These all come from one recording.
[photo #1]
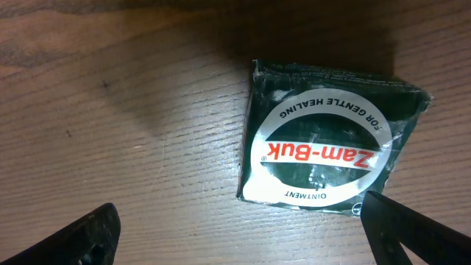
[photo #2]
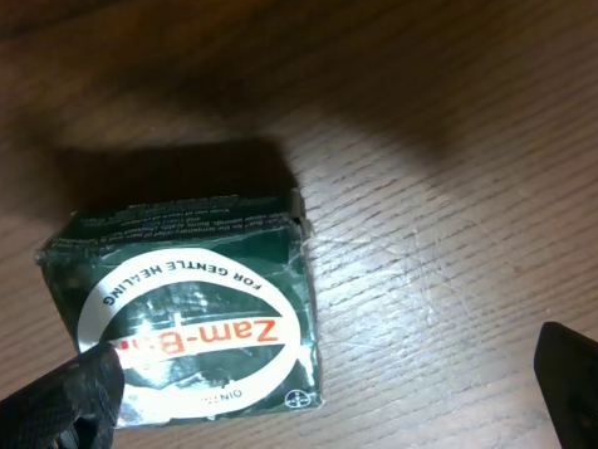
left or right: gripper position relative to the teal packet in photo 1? left
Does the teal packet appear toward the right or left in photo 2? left
